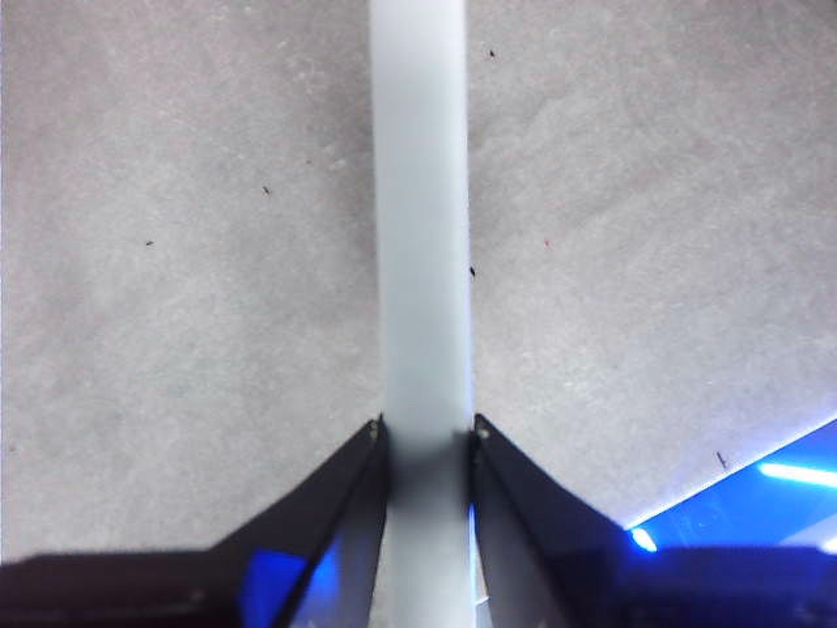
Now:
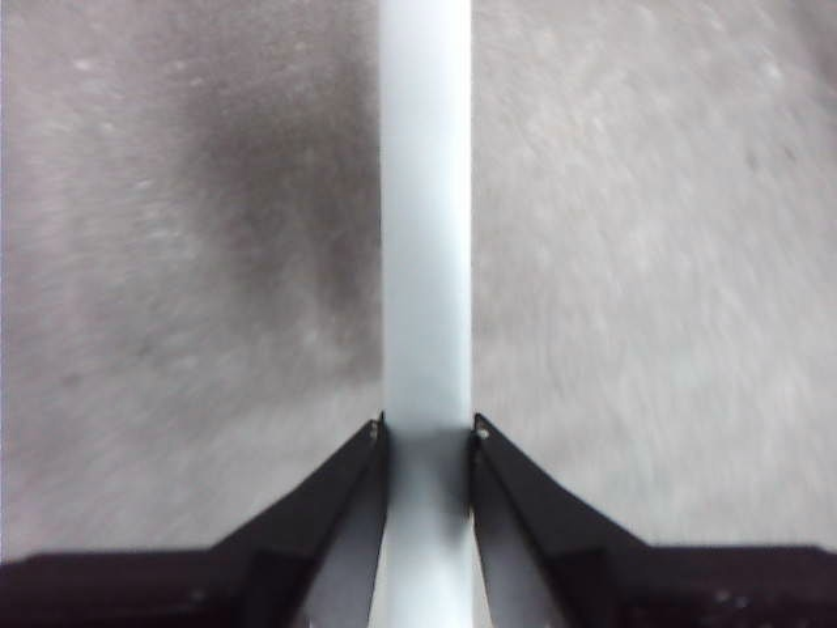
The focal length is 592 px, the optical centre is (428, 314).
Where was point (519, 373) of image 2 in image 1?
[603, 119]
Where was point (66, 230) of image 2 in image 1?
[240, 91]
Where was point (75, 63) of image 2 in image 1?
out of view
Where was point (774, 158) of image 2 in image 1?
out of view
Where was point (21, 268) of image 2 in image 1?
[218, 124]
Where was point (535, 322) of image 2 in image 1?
[610, 74]
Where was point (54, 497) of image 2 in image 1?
[273, 271]
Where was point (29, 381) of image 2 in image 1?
[240, 198]
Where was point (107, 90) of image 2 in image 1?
out of view
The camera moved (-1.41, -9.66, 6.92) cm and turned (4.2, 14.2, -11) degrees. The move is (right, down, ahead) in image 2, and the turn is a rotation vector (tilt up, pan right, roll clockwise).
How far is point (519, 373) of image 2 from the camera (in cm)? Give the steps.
In image 1: (603, 119)
Lens distortion: small
Corrected for the turn = (603, 119) rotated by (-4.2, -14.2, 11) degrees = (478, 195)
Shift in y = 195 - 373 = -178 px
Pixels from centre = 195 - 314 = -119 px
Depth = (focal length * move down - pixels from centre * move ahead) / shift = (592 * (-9.66) - (-119) * 6.92) / (-178) = (-5718.72 - (-823.48)) / (-178) = -4895.24 / (-178) = 27.5 cm
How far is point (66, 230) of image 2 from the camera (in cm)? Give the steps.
In image 1: (240, 91)
Lens distortion: small
Corrected for the turn = (240, 91) rotated by (-4.2, -14.2, 11) degrees = (119, 70)
Shift in y = 70 - 230 = -160 px
Pixels from centre = 70 - 314 = -244 px
Depth = (focal length * move down - pixels from centre * move ahead) / shift = (592 * (-9.66) - (-244) * 6.92) / (-160) = (-5718.72 - (-1688.48)) / (-160) = -4030.24 / (-160) = 25.2 cm
